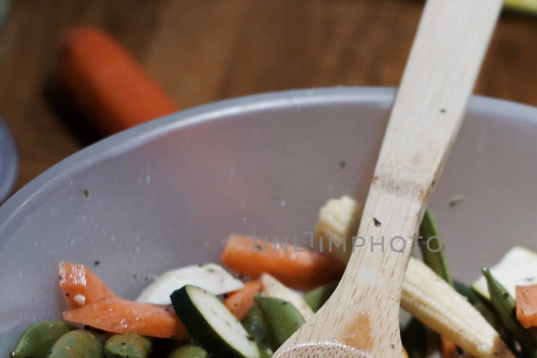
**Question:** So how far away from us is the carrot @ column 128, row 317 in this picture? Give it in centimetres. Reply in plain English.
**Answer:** Around 45.2cm.

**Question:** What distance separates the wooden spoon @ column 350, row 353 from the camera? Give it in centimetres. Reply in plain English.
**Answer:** It's roughly 42.8cm from the lens.

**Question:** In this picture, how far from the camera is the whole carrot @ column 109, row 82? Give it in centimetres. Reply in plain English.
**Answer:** That's 60.9cm.

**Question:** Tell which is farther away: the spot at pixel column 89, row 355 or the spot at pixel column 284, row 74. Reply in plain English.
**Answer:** The spot at pixel column 284, row 74 is more distant.

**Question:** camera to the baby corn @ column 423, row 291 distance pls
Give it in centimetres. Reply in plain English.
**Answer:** I'd estimate 47.1cm.

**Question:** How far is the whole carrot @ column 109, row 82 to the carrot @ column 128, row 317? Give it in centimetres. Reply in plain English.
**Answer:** ~19.4cm

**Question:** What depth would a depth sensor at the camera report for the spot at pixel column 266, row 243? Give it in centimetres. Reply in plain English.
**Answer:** Around 51.5cm.

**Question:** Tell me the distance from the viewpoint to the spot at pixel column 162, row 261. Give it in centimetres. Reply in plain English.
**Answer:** The spot at pixel column 162, row 261 sits about 50.5cm away.

